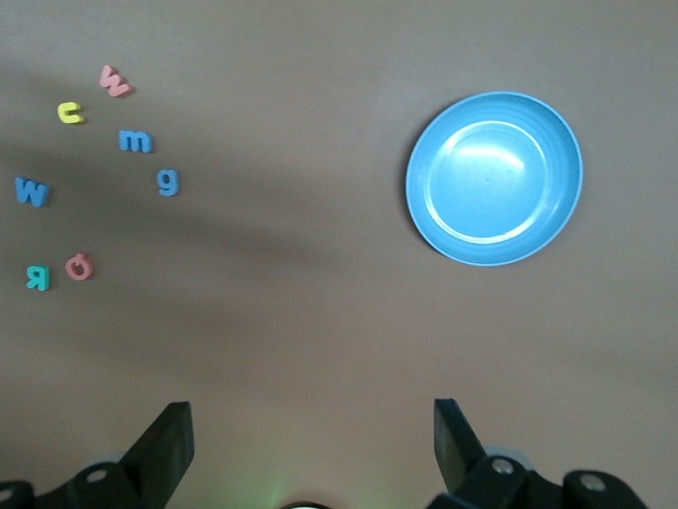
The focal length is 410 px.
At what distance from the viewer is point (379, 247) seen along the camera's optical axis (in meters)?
0.520

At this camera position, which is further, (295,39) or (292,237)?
(292,237)

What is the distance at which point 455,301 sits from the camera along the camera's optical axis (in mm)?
532

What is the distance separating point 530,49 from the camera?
450 mm

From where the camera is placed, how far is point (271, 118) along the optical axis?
19.17 inches

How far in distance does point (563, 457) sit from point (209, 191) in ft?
2.011

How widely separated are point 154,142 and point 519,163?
0.441 meters

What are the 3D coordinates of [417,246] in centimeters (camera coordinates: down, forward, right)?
(-1.2, 51.6, 9.6)

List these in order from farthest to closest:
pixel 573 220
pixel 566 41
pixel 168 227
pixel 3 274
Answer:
pixel 3 274, pixel 168 227, pixel 573 220, pixel 566 41

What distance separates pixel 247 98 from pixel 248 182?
10.0 centimetres

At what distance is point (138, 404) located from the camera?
23.88 inches

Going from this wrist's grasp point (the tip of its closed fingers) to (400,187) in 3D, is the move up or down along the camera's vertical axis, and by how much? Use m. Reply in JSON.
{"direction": "up", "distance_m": 0.143}

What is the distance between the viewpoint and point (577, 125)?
46.7cm

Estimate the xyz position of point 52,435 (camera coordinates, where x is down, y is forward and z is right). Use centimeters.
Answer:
(27.9, 63.3, -45.0)

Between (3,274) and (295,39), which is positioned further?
(3,274)

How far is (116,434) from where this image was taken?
0.624 meters

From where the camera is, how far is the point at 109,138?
506 millimetres

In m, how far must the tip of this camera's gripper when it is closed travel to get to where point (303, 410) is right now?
0.458

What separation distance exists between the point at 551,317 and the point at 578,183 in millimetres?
176

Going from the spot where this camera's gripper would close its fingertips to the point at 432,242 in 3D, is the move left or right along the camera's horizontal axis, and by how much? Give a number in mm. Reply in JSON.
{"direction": "right", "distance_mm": 120}

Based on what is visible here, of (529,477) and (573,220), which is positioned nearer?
(529,477)

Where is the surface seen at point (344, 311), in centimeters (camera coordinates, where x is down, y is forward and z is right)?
(7.3, 54.5, 0.5)

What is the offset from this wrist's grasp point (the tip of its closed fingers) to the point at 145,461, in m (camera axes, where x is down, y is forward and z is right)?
(-0.002, -0.050, -0.044)

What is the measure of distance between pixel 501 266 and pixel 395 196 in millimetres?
161

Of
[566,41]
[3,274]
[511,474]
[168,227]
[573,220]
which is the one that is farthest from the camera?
[3,274]

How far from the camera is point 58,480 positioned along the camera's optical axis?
657 millimetres

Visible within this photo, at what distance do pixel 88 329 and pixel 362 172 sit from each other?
44.6 centimetres
